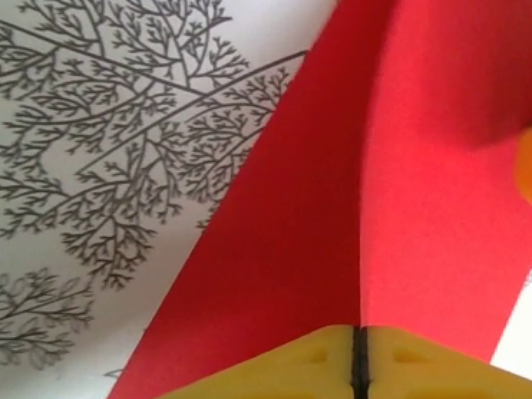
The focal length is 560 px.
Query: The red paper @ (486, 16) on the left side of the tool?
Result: No
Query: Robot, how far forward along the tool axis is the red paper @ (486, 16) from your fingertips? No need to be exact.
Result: Roughly 7 cm
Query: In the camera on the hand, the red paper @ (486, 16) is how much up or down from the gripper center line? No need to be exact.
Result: Up 4 cm
